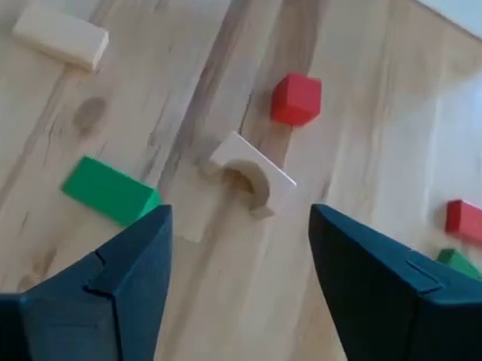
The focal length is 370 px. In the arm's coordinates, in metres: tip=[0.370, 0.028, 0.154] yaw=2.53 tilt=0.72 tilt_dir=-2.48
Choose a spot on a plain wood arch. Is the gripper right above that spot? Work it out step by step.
Plain wood arch: at (250, 173)
Going straight down, the gripper lands at: (166, 254)
Offset right in the picture ≈ 0.057 m
Offset up in the picture ≈ 0.057 m
Picture right, in the arm's axes = (cos(yaw), sin(yaw)) = (cos(2.53), sin(2.53)) = (-0.819, 0.574)
Picture up, in the arm's axes = (-sin(yaw), cos(yaw)) = (-0.574, -0.819)
Move = offset right × picture right + offset up × picture up = 0.057 × (-0.819, 0.574) + 0.057 × (-0.574, -0.819) = (-0.079, -0.014) m
New position = tip + move = (0.370, 0.028) + (-0.079, -0.014) = (0.291, 0.014) m
Distance to move = √((-0.079)² + (-0.014)²) = 0.080 m
Lined up (within 0.02 m)? 0.080 ≥ 0.02, so no
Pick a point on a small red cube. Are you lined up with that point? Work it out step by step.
Small red cube: at (296, 98)
Going straight down, the gripper lands at: (166, 254)
Offset right in the picture ≈ 0.091 m
Offset up in the picture ≈ 0.115 m
Picture right, in the arm's axes = (cos(yaw), sin(yaw)) = (cos(2.53), sin(2.53)) = (-0.819, 0.574)
Picture up, in the arm's axes = (-sin(yaw), cos(yaw)) = (-0.574, -0.819)
Move = offset right × picture right + offset up × picture up = 0.091 × (-0.819, 0.574) + 0.115 × (-0.574, -0.819) = (-0.141, -0.042) m
New position = tip + move = (0.370, 0.028) + (-0.141, -0.042) = (0.229, -0.014) m
Distance to move = √((-0.141)² + (-0.042)²) = 0.147 m
Lined up (within 0.02 m)? 0.147 ≥ 0.02, so no
